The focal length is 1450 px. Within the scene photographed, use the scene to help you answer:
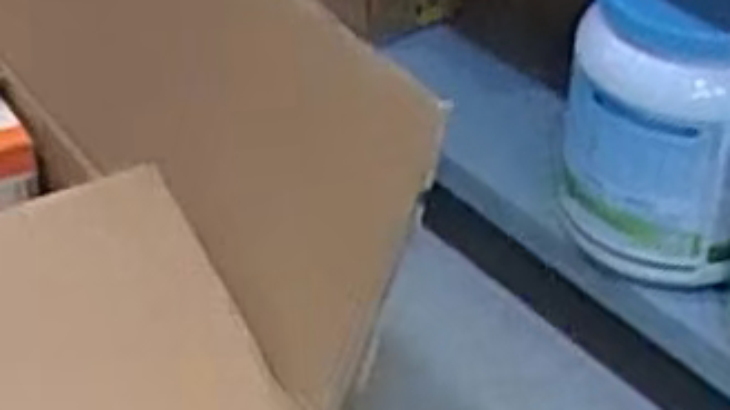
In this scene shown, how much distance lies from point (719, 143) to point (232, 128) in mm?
330

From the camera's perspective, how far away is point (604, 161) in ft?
2.885

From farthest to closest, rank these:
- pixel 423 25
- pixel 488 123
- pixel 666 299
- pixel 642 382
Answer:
pixel 423 25
pixel 488 123
pixel 642 382
pixel 666 299

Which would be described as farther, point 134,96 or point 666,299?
point 134,96

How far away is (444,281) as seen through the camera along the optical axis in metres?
1.019

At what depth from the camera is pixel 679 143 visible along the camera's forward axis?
840 mm

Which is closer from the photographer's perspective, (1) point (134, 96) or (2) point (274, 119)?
(2) point (274, 119)

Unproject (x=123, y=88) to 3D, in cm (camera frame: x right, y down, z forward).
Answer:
(-17.3, -8.4, 104.6)

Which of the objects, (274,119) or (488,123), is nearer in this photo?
(274,119)

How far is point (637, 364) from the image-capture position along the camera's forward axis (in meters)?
0.970

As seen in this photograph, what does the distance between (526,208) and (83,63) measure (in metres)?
0.342

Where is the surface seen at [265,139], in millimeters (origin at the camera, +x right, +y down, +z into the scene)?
(-66, -44, 970)

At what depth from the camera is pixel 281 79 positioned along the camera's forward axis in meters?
0.906

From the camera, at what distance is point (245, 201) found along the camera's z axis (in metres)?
1.044

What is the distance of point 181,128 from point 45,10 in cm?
13.1

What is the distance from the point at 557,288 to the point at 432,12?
318mm

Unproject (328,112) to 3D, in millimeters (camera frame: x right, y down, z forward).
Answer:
(-24, -59, 935)

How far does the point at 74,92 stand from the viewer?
3.647ft

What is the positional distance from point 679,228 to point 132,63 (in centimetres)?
39.3

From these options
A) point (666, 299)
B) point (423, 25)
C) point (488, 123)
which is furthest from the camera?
point (423, 25)

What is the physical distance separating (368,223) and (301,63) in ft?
0.565

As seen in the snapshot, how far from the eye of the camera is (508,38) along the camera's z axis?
1.202m

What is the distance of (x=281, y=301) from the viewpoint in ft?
3.656
